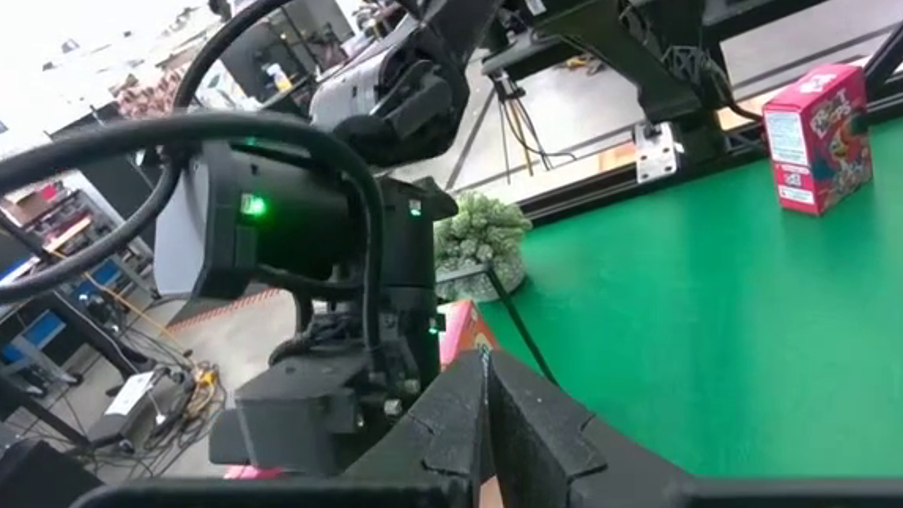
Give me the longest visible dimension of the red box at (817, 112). 13 cm or so.
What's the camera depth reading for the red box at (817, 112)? Depth: 45 cm.
